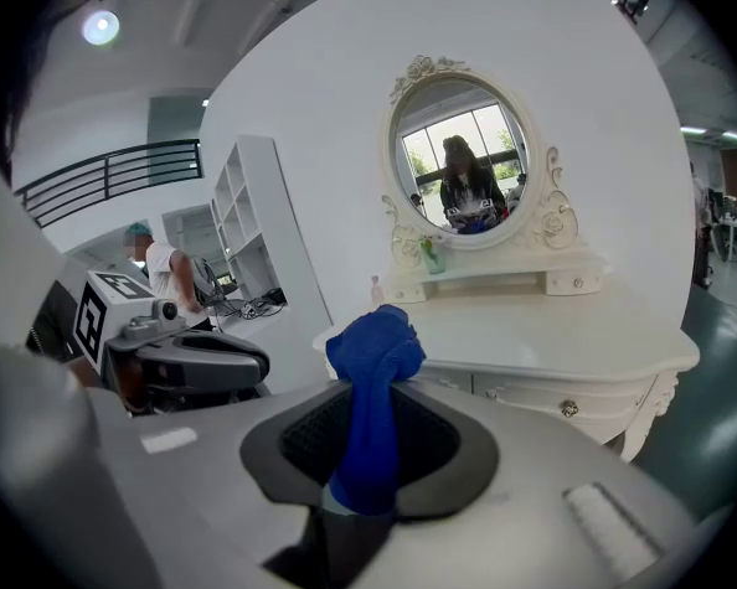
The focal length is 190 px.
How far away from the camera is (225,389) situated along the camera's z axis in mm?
112

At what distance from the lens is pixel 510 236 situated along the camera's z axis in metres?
0.49

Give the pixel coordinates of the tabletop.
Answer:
(558,331)

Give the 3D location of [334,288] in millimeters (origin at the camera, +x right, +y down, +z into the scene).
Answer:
(-214, -38, 1159)

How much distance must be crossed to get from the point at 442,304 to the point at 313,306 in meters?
0.87

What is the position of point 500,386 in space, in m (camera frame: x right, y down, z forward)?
(0.268, 0.191, 0.315)

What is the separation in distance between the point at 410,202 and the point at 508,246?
376mm

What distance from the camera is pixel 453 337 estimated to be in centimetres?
43.0

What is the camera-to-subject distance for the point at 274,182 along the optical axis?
3.257ft

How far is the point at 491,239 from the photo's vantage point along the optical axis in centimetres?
52.5

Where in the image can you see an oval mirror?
(460, 175)

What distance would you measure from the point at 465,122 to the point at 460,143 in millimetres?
78

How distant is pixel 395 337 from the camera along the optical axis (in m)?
0.12

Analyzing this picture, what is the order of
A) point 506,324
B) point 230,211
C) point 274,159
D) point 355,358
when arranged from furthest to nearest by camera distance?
point 230,211 → point 274,159 → point 506,324 → point 355,358

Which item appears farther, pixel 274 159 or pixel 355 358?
pixel 274 159

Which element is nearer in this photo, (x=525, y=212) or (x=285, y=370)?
(x=525, y=212)

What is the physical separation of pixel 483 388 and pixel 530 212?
515 mm

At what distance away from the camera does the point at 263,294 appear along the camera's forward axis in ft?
5.02

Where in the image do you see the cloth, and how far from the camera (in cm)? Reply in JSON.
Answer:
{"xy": [376, 350], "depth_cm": 11.3}

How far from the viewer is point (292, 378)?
1060 millimetres
